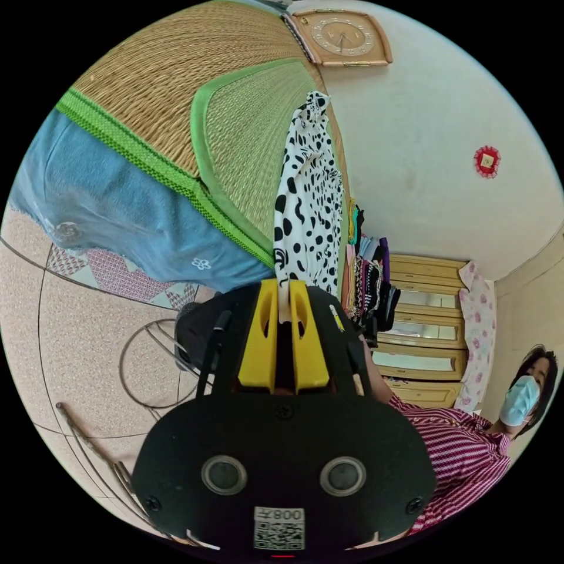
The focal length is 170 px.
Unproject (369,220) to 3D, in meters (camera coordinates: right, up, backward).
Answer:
(0.915, 0.725, -1.603)

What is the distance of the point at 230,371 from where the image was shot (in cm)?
6.4

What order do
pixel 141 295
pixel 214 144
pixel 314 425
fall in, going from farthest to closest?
1. pixel 141 295
2. pixel 214 144
3. pixel 314 425

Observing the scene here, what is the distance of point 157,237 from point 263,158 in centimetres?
17.9

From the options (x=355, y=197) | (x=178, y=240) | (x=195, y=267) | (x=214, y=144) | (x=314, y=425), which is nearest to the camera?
(x=314, y=425)

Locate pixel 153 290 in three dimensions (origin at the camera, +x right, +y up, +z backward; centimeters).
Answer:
(-58.5, -1.6, -59.1)

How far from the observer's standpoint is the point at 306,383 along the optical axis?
0.203ft

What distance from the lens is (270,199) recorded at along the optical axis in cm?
22.5

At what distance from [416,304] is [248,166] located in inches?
96.15

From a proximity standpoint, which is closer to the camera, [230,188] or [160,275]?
[230,188]

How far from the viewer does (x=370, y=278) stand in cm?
112.4

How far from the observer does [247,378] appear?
62mm

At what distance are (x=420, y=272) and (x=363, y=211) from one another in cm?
115.9

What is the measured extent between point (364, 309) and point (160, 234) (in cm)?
120.3

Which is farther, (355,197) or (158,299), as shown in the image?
(355,197)

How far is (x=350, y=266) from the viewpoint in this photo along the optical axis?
47.49 inches

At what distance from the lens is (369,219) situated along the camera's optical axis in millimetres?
1587

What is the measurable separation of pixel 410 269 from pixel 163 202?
245.2 cm

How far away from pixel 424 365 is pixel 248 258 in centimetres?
262.1

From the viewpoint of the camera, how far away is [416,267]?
1.78m

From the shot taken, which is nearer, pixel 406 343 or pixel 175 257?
pixel 175 257

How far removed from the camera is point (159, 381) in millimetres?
616

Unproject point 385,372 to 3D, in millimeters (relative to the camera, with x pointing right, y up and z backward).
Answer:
(1288, -1107, -1753)
